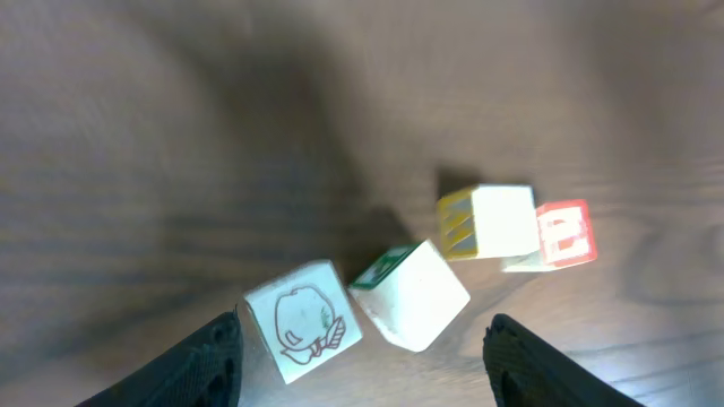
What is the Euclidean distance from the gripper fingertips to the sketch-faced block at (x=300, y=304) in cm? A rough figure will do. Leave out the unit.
3
